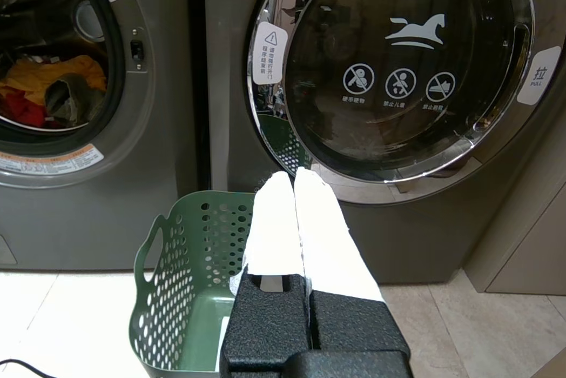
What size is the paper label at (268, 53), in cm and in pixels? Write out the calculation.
True size ≈ 9.3 cm
Edges: (264, 84), (273, 24)
Size in pixels = sqrt((273 - 264)^2 + (84 - 24)^2) = 61 px
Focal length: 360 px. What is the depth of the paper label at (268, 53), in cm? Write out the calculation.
Depth = focal length * true size / size in pixels = 360 * 9.3 / 61 = 54.9 cm
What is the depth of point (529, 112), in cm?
64.1
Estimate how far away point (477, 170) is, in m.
0.710
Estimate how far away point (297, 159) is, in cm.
69.3
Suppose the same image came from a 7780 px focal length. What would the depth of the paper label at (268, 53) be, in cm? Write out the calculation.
Depth = focal length * true size / size in pixels = 7780 * 9.3 / 61 = 1186.1 cm
